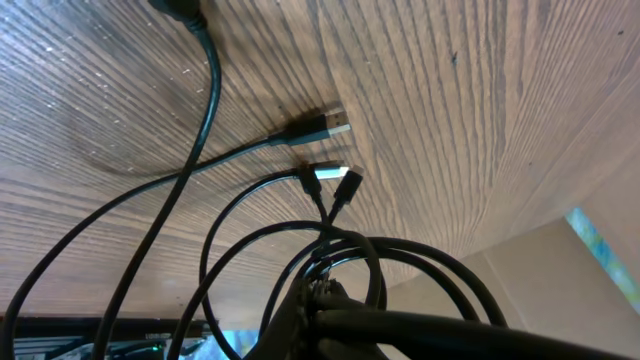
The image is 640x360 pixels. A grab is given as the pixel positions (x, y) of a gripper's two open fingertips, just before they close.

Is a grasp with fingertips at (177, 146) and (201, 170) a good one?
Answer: No

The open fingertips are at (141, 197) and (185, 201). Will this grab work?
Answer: Yes

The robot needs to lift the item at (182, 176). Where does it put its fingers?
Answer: [[164, 155], [212, 162]]

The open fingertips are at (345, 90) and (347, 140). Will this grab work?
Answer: No

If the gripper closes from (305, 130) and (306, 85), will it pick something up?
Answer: No

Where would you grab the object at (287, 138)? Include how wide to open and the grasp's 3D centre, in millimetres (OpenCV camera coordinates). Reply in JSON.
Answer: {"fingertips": [[312, 145], [314, 106]], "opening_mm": 37, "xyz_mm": [-5, -33, 202]}

